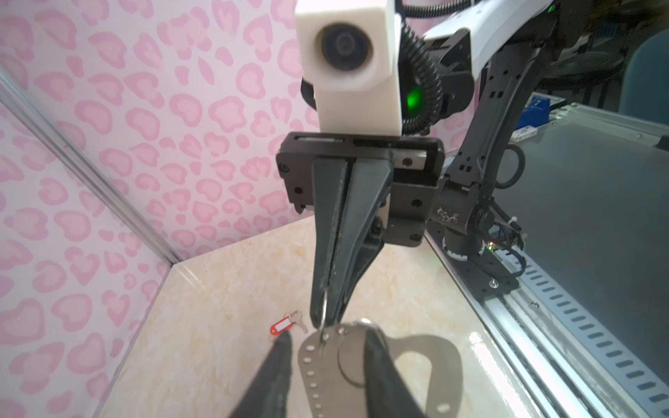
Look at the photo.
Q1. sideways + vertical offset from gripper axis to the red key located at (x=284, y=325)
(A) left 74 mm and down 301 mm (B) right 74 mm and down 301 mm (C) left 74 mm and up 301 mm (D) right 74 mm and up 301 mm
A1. (A) left 74 mm and down 301 mm

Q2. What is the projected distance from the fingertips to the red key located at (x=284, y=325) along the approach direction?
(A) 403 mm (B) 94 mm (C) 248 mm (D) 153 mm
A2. (C) 248 mm

